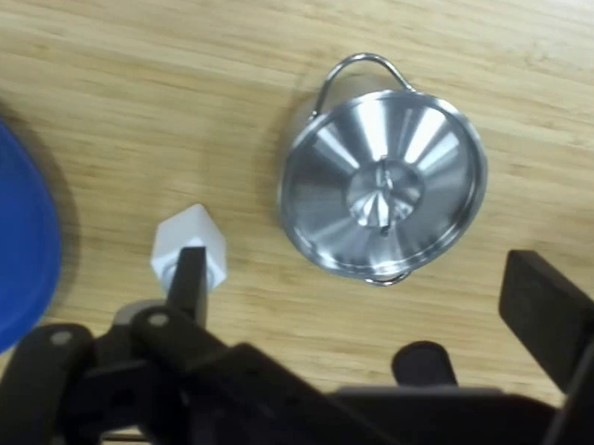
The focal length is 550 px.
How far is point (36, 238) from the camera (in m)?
0.38
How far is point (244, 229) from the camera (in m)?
0.39
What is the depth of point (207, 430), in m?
0.10
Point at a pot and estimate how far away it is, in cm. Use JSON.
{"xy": [384, 168], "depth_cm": 30.9}
